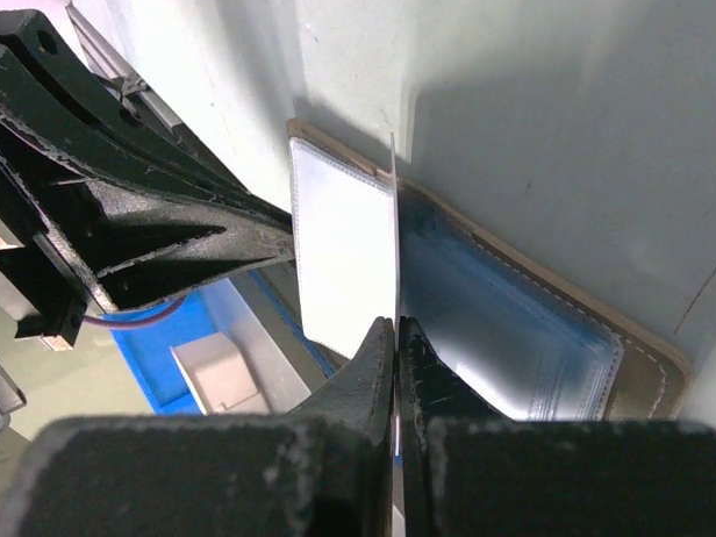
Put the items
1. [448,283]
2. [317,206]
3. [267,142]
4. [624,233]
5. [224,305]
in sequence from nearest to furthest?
[624,233]
[448,283]
[317,206]
[267,142]
[224,305]

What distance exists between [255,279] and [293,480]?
0.333 m

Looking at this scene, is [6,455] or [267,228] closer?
[267,228]

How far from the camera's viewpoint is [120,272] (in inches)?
8.04

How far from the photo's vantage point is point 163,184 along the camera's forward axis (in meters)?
0.183

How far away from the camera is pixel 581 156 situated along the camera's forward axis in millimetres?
93

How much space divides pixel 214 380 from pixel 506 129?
49.6 centimetres

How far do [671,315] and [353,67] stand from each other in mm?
109

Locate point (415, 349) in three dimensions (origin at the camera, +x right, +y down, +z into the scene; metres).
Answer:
(0.013, 0.018, 0.113)

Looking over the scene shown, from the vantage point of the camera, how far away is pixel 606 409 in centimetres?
10.9

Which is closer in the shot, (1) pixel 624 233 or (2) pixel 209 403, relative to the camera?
(1) pixel 624 233

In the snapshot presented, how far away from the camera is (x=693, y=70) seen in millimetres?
70

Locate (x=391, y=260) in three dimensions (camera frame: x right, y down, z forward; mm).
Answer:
(11, -3, 165)

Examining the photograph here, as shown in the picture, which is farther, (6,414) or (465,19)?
(6,414)

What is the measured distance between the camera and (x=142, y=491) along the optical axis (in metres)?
0.033

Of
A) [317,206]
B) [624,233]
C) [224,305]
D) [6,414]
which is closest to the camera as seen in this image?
[624,233]

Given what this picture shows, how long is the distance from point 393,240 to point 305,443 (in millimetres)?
127

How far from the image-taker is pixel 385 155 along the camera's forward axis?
15.4 centimetres

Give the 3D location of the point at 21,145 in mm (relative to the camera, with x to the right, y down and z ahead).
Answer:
(-102, -37, 159)

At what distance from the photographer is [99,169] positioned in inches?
6.61

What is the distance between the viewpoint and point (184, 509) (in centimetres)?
3.2

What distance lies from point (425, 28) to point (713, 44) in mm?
65

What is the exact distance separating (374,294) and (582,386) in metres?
0.088
